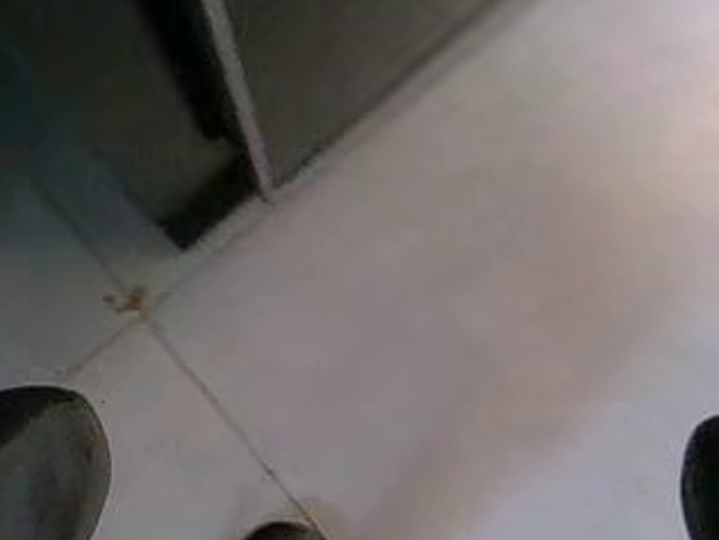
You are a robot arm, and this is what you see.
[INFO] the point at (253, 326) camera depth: 0.627 metres
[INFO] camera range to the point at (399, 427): 0.619 metres
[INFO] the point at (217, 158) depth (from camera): 0.553 metres
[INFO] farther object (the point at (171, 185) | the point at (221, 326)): The point at (221, 326)
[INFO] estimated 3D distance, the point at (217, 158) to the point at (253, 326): 0.129 metres
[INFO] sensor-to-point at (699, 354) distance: 0.641 metres
